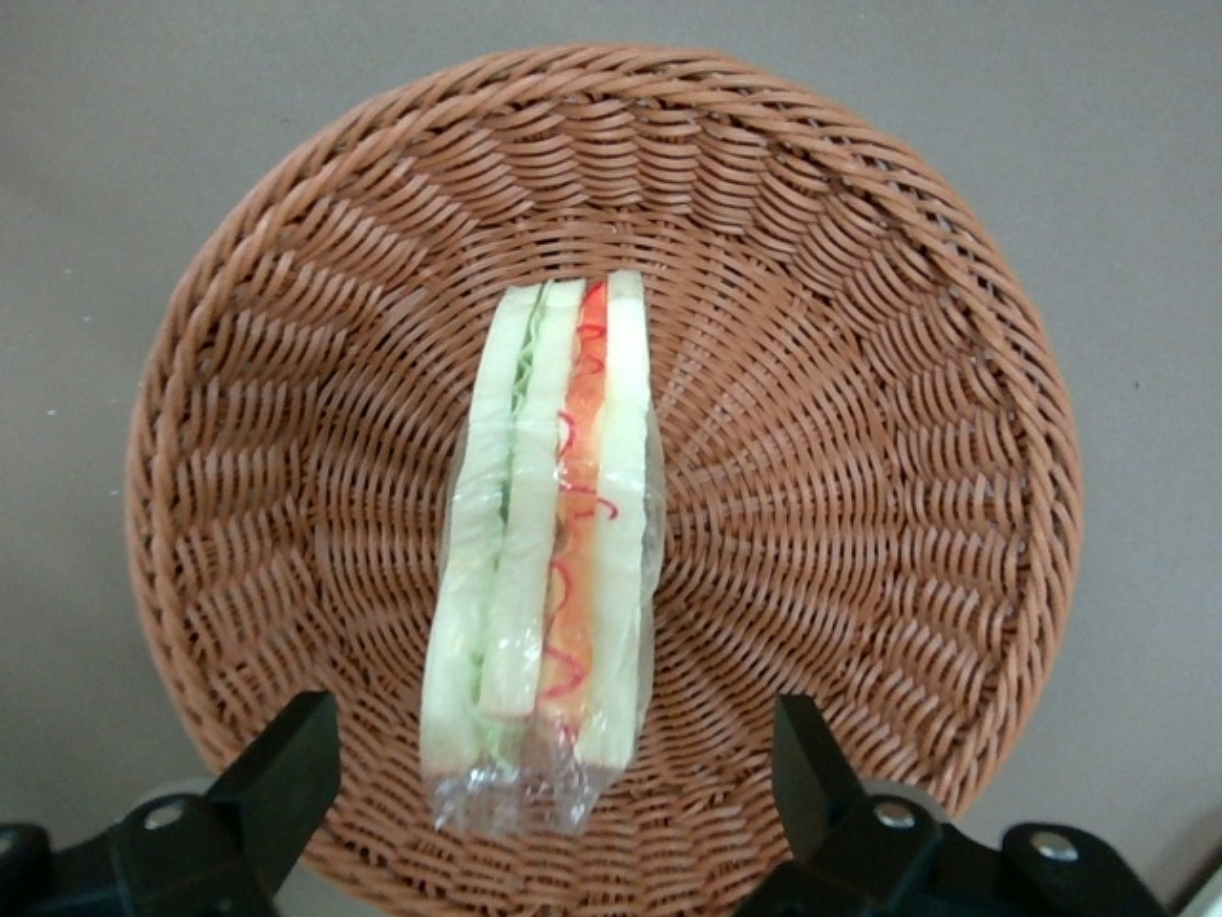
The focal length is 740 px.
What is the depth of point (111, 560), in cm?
28.6
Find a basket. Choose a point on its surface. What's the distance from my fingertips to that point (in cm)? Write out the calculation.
Where the fingertips would meet: pixel (561, 705), depth ~ 16.3 cm
Basket: pixel (860, 440), depth ~ 26.1 cm
Ahead = object depth - fingertip depth = 26.1 - 16.3 = 9.8 cm
Right of the fingertips ~ 9.8 cm
Down from the fingertips ~ -6.2 cm
Distance = sqrt(ahead**2 + right**2 + down**2) = sqrt(9.8**2 + 9.8**2 + (-6.2)**2) = 15.2 cm
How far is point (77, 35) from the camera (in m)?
0.253
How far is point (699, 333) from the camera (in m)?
0.254
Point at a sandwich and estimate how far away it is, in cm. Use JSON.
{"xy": [548, 554], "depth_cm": 17.7}
